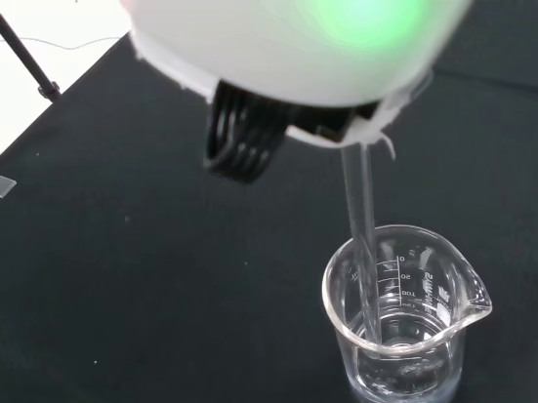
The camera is 33 centimetres above the tabletop.
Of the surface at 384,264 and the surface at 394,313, the surface at 384,264 is higher.
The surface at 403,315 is 3 centimetres above the tabletop.
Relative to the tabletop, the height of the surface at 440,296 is 6 centimetres.
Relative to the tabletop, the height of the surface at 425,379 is 6 centimetres.
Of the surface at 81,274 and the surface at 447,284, the surface at 447,284 is higher.
